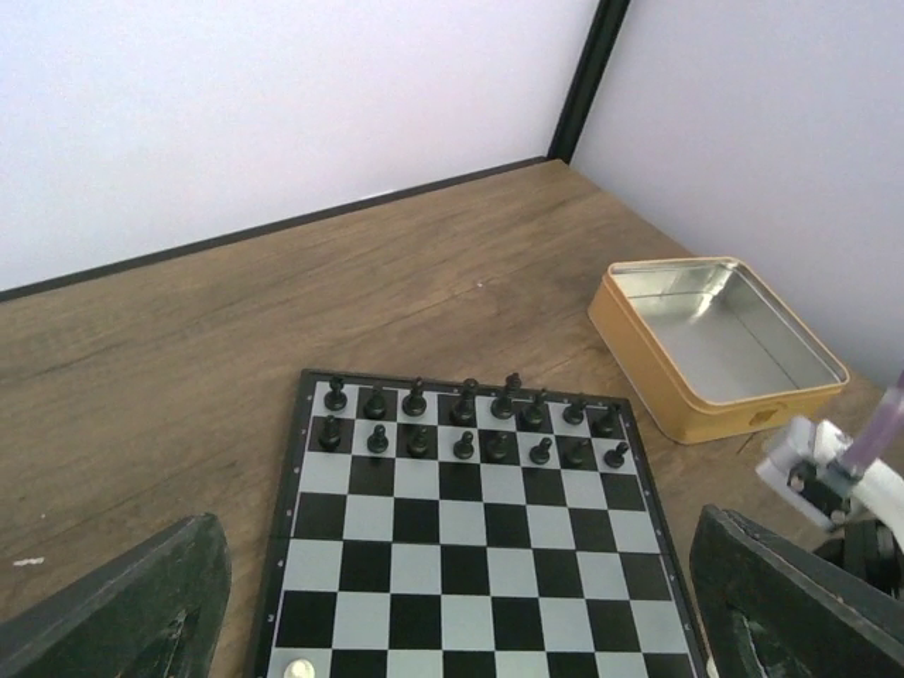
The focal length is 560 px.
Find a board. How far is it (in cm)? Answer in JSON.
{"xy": [438, 564], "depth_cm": 35.5}
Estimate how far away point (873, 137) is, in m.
0.57
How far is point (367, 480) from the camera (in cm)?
38.6
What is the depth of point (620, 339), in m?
0.53
